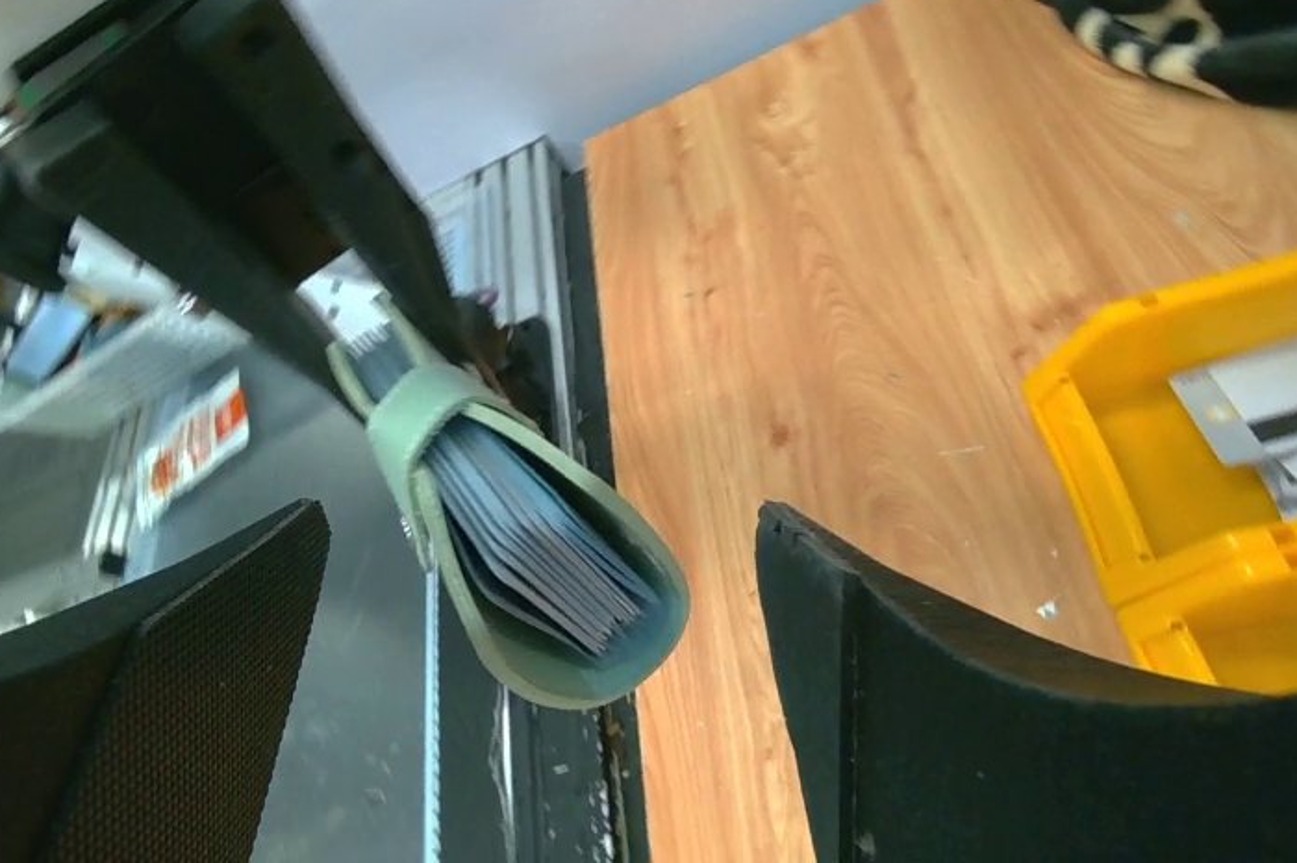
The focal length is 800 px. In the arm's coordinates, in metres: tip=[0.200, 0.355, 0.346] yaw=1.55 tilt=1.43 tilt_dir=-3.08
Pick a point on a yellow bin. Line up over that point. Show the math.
Yellow bin: pixel (1231, 584)
Spot straight below the gripper: (599, 561)
Error right in the image ~ 0.156 m
Error up in the image ~ 0.039 m (as if seen from straight overhead; perspective puts the point's pixel below the landing spot)
Image right, in the arm's axes = (cos(yaw), sin(yaw)) = (cos(1.55), sin(1.55)) = (0.021, 1.000)
Image up, in the arm's axes = (-sin(yaw), cos(yaw)) = (-1.000, 0.021)
Move = error right * image right + error up * image up = 0.156 * (0.021, 1.000) + 0.039 * (-1.000, 0.021) = (-0.036, 0.157) m
Goal = tip + move = (0.200, 0.355) + (-0.036, 0.157) = (0.164, 0.512) m
Length of the move = sqrt((-0.036)**2 + 0.157**2) = 0.161 m
Already lined up (within 0.02 m)? 0.161 >= 0.02, so no
